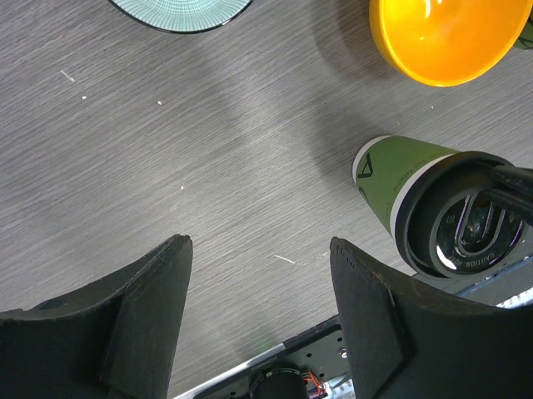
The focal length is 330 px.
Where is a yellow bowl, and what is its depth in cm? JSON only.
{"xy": [441, 41], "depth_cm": 25.0}
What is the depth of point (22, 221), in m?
0.276
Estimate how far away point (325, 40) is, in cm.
26.2
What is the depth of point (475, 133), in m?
0.316
